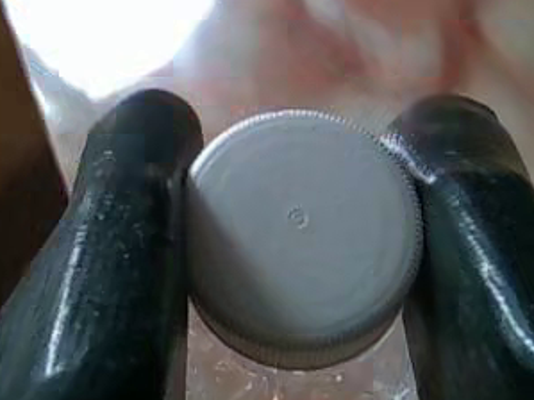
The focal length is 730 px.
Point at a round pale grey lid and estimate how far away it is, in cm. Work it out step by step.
Position in the image: (304, 222)
Edges: (303, 113), (303, 368)
Apparent size = 368 - 113 = 255 px
Real size ≈ 2.8 cm
Depth = focal length * real size / apparent size = 730 * 2.8 / 255 = 8.0 cm
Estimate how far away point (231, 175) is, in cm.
8.3
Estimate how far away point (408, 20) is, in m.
0.288
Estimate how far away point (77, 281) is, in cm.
6.2
